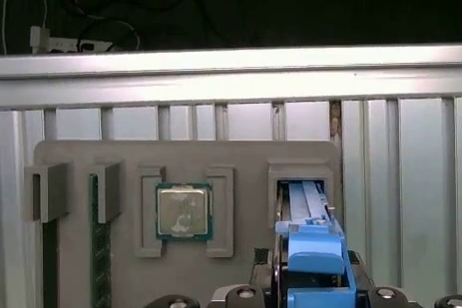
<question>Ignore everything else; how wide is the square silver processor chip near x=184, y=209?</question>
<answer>The square silver processor chip near x=184, y=209: about 3.6 cm.</answer>
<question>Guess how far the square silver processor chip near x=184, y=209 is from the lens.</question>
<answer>The depth is 25.5 cm.</answer>
